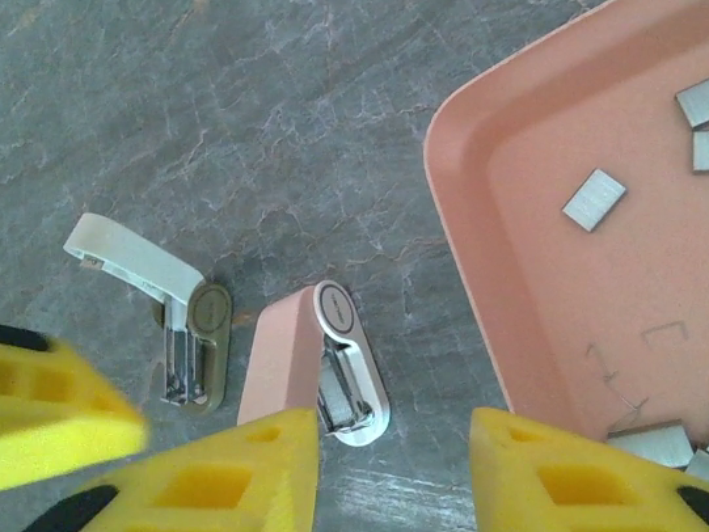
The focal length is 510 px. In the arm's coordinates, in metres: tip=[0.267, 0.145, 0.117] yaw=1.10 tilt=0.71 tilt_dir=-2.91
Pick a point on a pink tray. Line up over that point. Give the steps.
Pink tray: pixel (666, 315)
Where the gripper would land: (495, 375)
Error right in the image ≈ 0.043 m
Error up in the image ≈ 0.015 m
Image right, in the arm's axes = (cos(yaw), sin(yaw)) = (cos(1.10), sin(1.10)) = (0.454, 0.891)
Image up, in the arm's axes = (-sin(yaw), cos(yaw)) = (-0.891, 0.454)
Move = error right * image right + error up * image up = 0.043 * (0.454, 0.891) + 0.015 * (-0.891, 0.454) = (0.006, 0.045) m
Goal = tip + move = (0.267, 0.145) + (0.006, 0.045) = (0.273, 0.190) m
Distance to move = sqrt(0.006^2 + 0.045^2) = 0.045 m
Lined up already (within 0.02 m)? 0.045 >= 0.02, so no
